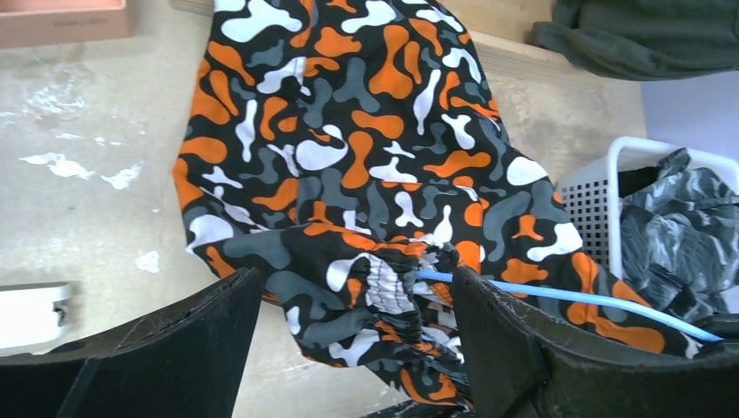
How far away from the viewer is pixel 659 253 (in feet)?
1.401

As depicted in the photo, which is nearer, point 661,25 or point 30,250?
point 30,250

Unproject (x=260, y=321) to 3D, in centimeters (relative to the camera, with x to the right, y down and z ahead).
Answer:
(-10.3, 9.8, 33.5)

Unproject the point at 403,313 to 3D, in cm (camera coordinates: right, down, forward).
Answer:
(1.4, 4.9, 18.5)

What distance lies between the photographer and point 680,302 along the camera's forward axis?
16.23 inches

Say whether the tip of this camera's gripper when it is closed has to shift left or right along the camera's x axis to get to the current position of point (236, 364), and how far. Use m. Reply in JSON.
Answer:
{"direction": "left", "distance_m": 0.037}

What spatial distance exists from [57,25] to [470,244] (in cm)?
36.3

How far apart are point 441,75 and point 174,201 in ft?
0.865

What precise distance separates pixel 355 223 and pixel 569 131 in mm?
388

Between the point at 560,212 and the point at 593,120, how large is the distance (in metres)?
0.330

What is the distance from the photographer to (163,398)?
0.079 m

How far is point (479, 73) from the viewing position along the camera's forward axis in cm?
36.8

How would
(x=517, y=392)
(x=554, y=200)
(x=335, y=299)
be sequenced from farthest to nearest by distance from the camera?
(x=554, y=200) → (x=335, y=299) → (x=517, y=392)

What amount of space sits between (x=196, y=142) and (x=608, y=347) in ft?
1.031

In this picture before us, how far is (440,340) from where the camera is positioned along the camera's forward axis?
0.667 ft

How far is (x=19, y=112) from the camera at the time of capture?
0.268m

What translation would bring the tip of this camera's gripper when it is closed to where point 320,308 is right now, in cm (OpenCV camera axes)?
(-2.2, 2.7, 5.5)

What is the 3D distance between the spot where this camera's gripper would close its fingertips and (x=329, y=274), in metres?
0.042

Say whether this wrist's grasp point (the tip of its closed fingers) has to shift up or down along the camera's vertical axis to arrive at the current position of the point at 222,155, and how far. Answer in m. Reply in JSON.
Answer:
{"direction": "up", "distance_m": 0.074}

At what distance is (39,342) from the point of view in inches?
10.17

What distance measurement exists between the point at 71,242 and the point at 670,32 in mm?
596

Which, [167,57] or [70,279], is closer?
[70,279]

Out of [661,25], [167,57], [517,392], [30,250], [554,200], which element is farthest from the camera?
[661,25]

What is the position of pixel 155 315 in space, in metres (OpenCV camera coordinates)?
(-0.055, 0.026, 0.093)

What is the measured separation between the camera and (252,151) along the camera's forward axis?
1.098 feet

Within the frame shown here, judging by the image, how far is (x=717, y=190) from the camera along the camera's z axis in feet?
1.597

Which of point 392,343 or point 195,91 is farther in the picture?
point 195,91
